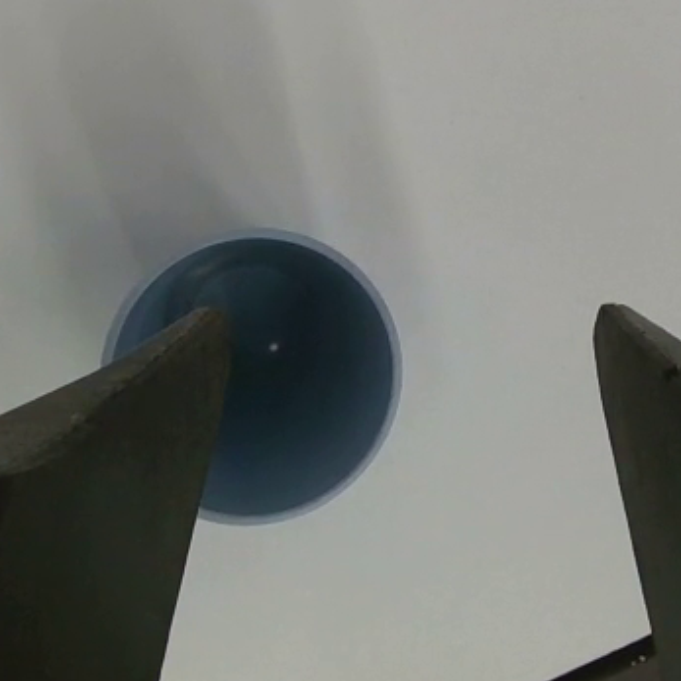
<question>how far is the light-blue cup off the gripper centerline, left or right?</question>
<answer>left by 3.6 cm</answer>
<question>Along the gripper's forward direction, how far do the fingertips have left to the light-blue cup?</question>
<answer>about 5.7 cm</answer>
